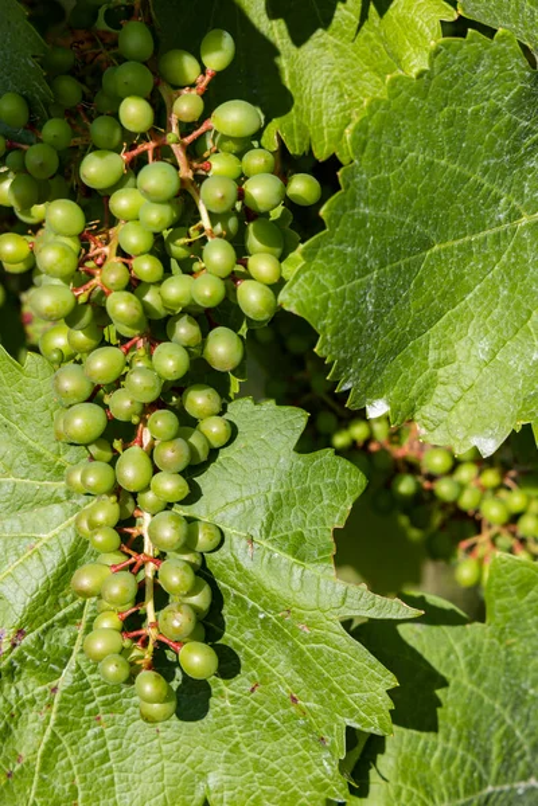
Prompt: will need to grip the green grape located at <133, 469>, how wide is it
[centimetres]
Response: Approximately 0.8 centimetres

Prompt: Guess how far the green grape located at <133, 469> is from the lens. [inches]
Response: Approximately 13.4 inches

